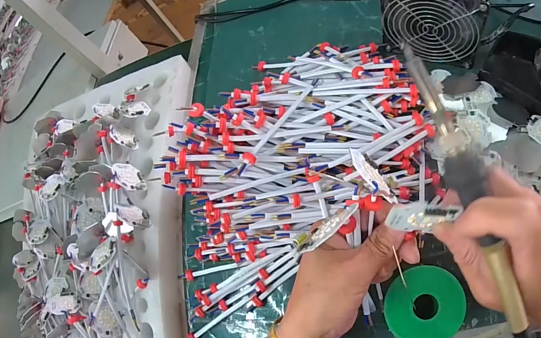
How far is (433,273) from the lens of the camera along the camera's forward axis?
228 mm

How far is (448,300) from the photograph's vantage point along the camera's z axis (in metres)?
0.217

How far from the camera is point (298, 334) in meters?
0.209

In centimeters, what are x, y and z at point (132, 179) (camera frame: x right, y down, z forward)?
(-17.8, 0.8, 39.1)

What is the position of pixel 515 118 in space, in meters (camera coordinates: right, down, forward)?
(0.273, -0.069, 0.294)

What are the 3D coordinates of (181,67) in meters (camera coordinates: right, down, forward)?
(-0.142, -0.154, 0.472)

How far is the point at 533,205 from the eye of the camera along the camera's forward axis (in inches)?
4.39

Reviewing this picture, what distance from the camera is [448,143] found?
31.7 centimetres

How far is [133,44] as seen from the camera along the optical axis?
745 mm

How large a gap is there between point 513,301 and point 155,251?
36.2 cm

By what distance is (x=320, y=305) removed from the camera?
0.203 metres

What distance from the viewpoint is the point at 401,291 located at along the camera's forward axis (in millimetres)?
233

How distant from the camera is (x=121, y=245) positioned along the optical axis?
1.175 ft
